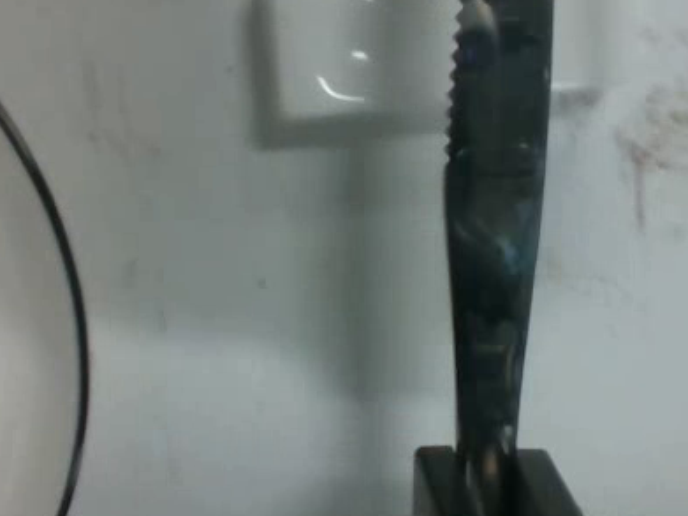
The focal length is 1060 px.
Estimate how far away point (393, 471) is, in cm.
25.1
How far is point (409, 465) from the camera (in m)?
0.251
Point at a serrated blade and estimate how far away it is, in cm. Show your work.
Pixel: (502, 60)
Endpoints: (445, 171), (542, 178)
Size in pixels = √((542 - 445)² + (178 - 171)²) = 97 px
Physical size ≈ 1.5 cm
Distance from the camera = focal length · physical size / size in pixels = 1060 · 1.5 / 97 = 16.4 cm
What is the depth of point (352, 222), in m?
0.240
